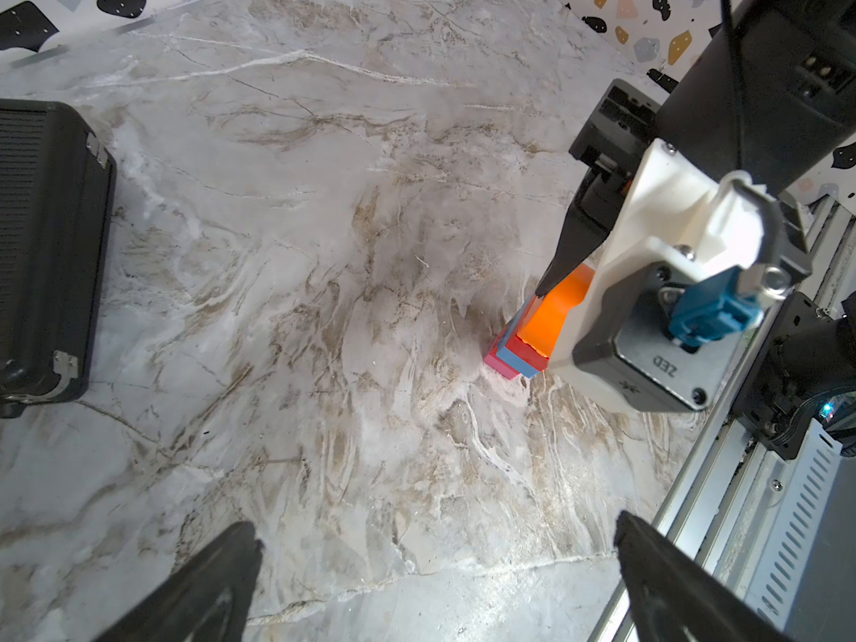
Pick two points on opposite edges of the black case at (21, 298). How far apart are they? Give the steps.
Real size ≈ 20.9 cm
Edge pixels: (21, 100), (21, 412)
Size in the image = 412 − 100 = 312 px
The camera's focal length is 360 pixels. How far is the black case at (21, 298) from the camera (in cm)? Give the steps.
Depth = focal length × real size ÷ size in the image = 360 × 20.9 ÷ 312 = 24.1 cm
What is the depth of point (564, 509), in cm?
31.0
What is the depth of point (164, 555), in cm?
24.7
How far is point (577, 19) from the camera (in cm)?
57.0
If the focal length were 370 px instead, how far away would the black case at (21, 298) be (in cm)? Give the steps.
Depth = focal length × real size ÷ size in the image = 370 × 20.9 ÷ 312 = 24.8 cm
